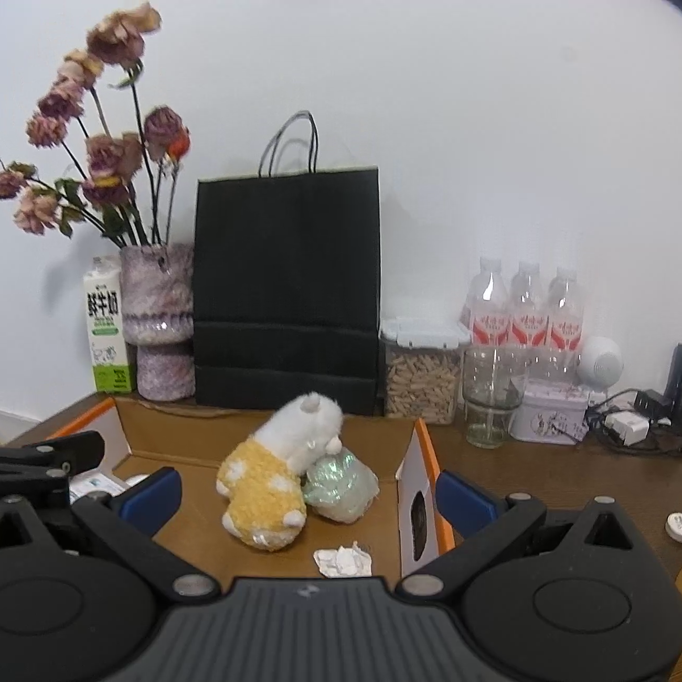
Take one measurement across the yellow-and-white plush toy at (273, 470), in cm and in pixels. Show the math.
True size ≈ 12.6 cm
Opposite edges: (240, 539), (312, 392)
Size in pixels = √((312 − 240)² + (539 − 392)²) = 164 px
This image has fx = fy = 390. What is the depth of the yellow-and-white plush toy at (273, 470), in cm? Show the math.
Distance from the camera = focal length × true size / size in pixels = 390 × 12.6 / 164 = 30.0 cm
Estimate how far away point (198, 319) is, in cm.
52.3
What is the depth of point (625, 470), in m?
0.355
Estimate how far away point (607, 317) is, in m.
0.491
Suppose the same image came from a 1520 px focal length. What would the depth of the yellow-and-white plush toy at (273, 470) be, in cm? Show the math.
Distance from the camera = focal length × true size / size in pixels = 1520 × 12.6 / 164 = 116.8 cm
